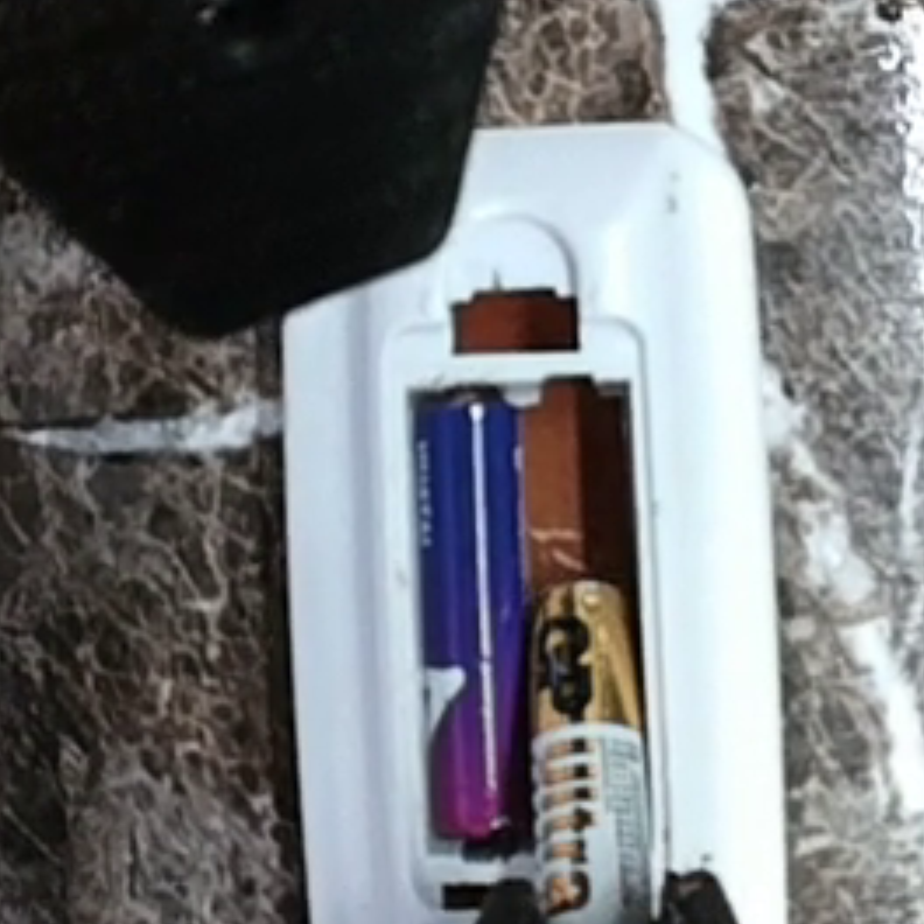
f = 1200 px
Q1. What's the camera depth reading for the tiny battery at (463, 432)?
A: 14 millimetres
B: 57 millimetres
C: 28 millimetres
D: 114 millimetres
A1. D

Q2. Guess the length of the tiny battery at (463, 432).
A: 154 millimetres
B: 43 millimetres
C: 81 millimetres
A2. B

